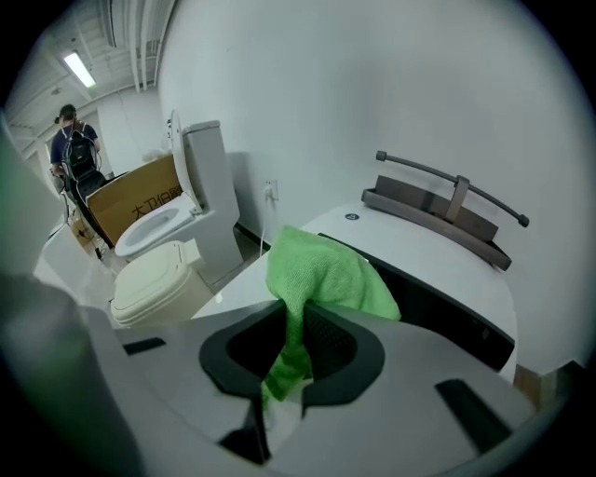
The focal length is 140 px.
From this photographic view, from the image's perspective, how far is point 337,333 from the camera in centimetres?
6.5

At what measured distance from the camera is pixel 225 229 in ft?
1.973

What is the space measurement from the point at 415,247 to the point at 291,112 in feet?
1.338

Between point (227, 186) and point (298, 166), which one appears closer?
point (298, 166)

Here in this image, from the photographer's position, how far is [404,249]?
0.146 m

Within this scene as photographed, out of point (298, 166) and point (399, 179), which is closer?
point (399, 179)

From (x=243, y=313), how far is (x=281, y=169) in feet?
1.473

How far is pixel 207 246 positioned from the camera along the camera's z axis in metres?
0.555

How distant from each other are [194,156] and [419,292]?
63.0 centimetres

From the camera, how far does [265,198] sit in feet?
1.913

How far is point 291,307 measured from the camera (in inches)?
3.80

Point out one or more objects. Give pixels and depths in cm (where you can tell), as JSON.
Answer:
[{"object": "lid", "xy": [158, 278]}, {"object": "cloth", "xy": [320, 275], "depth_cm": 10.3}]

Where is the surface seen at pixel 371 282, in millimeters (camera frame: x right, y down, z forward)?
(65, 43, 111)

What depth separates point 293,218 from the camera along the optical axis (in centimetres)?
52.4

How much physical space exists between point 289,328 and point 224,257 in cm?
67.2

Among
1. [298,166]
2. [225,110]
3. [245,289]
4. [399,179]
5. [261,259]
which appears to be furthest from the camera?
[225,110]

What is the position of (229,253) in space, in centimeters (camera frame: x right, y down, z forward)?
(-34.8, 10.2, 67.6)

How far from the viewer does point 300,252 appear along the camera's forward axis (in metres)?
0.108
